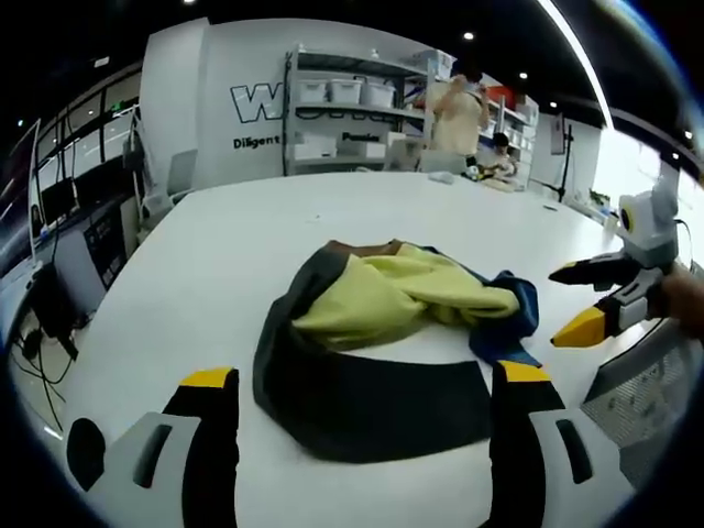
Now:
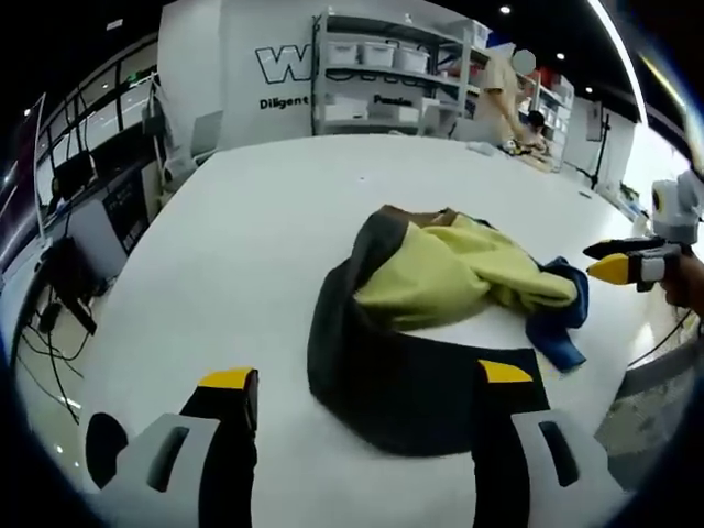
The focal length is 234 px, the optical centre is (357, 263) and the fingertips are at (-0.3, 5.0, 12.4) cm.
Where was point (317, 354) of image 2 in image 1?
[258, 374]
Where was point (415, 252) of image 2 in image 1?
[350, 281]
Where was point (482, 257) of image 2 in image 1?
[416, 280]
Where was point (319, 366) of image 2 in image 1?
[259, 384]
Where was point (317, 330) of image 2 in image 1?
[259, 350]
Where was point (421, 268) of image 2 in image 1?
[353, 295]
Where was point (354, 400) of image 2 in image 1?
[293, 412]
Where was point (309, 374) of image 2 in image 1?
[254, 391]
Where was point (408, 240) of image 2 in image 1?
[347, 271]
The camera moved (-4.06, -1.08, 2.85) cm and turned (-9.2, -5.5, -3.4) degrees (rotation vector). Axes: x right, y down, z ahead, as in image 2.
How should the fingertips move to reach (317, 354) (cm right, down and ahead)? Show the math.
Match in image 1: (258, 374)
Lens distortion: too large to triangulate
Estimated depth ≈ 15.7 cm
Right of the camera ≈ -2.9 cm
Down from the camera ≈ 6.5 cm
From the fingertips = (right, down, depth) - fingertips = (-2.9, 6.5, 15.7) - (-0.3, 5.0, 12.4) = (-2.6, 1.5, 3.3) cm
Would closing now pinch that exact spot? no
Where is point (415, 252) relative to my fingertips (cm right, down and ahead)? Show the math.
Match in image 1: (350, 281)
Lens distortion: small
Corrected for the turn = (350, 281) rotated by (9.2, 5.5, 3.4) degrees = (373, 244)
Disparity in x = 373 - 415 = -42 px
Pixels from centre = 373 - 357 = 16 px
Depth = (focal length · move right - pixels from centre · move ahead) / disparity = (234 · (-4.06) - 16 · 2.85) / (-42) = (-950.04 - 45.6) / (-42) = -995.64 / (-42) = 23.7 cm
Right of the camera ≈ 6.0 cm
Down from the camera ≈ -1.2 cm
From the fingertips = (right, down, depth) - fingertips = (6.0, -1.2, 23.7) - (-0.3, 5.0, 12.4) = (6.3, -6.2, 11.3) cm
Would closing now pinch that exact spot? no
